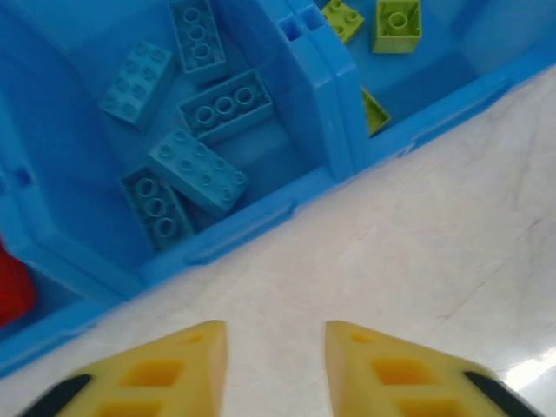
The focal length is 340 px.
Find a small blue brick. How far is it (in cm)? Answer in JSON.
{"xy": [192, 168], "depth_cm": 22.7}
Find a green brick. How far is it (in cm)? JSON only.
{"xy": [398, 30], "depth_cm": 25.2}
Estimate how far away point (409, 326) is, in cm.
23.8
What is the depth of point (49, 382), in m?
0.248
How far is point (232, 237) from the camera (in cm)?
20.3
